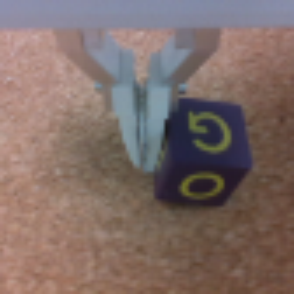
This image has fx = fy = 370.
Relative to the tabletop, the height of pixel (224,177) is 1.9 cm.
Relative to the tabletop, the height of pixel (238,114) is 4.2 cm.
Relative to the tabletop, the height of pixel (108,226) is 0.0 cm.
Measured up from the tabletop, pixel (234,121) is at 4.2 cm.
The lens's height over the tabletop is 16.5 cm.
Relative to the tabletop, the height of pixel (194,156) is 3.4 cm.
